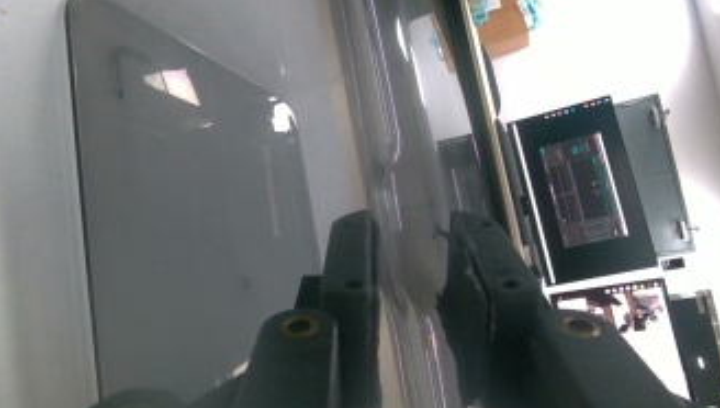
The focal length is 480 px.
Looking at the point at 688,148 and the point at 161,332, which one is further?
the point at 688,148

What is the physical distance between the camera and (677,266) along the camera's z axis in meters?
3.693

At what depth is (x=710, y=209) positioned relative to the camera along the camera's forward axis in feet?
11.902

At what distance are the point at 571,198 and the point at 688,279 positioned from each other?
282.3cm

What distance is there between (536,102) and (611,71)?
61.5 centimetres

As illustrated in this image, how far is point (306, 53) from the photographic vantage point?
35.6 centimetres

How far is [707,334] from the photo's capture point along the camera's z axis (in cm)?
364.2

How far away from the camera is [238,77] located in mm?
261

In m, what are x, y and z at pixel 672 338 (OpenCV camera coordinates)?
(0.995, 0.429, 1.470)

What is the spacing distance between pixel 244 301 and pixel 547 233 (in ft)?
5.252

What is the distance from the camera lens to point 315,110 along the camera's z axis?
1.142 feet

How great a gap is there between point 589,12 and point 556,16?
0.253 meters

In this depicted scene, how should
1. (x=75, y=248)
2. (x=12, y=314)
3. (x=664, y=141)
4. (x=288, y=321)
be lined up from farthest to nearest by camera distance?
(x=664, y=141) → (x=75, y=248) → (x=12, y=314) → (x=288, y=321)

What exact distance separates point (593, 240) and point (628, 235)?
108 mm

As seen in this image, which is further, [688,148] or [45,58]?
[688,148]

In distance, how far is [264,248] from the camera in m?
0.246

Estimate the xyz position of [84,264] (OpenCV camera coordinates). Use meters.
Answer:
(-0.086, 0.019, 0.149)

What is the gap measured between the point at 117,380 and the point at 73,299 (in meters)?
0.028

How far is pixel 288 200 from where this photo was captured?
282 mm

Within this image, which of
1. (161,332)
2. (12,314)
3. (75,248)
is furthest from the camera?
(161,332)

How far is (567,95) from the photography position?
383.5 cm

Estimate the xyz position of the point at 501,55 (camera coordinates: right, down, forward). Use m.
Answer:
(1.176, -1.227, 3.965)

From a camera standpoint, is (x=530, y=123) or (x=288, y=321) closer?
(x=288, y=321)
